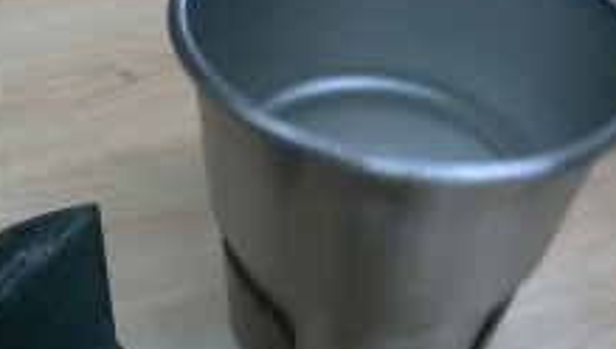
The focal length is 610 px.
- Estimate the camera's range to the steel cup located at x=409, y=139. I need it in inches.
- I'd estimate 5.4 inches.
- How far does the camera sit from point x=77, y=285? I need it in inches.
- Looks like 3.1 inches.
- How far does point x=338, y=330 lie from the point of view of this shot? I need it in inches.
- Looks like 4.4 inches.
- Point x=386, y=313 to the steel cup located at x=409, y=139, how far? I need it in inches.
- That's roughly 1.9 inches.
- Point x=555, y=316 vs point x=322, y=235, which is nearer the lens?
- It looks like point x=322, y=235 is nearer.
